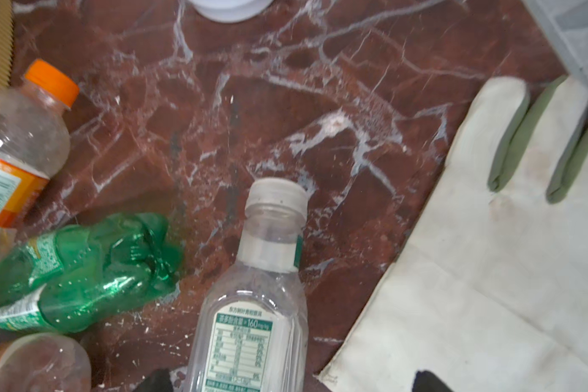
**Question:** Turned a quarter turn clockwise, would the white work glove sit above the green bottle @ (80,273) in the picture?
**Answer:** no

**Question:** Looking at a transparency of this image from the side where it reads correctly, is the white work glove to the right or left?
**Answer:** right

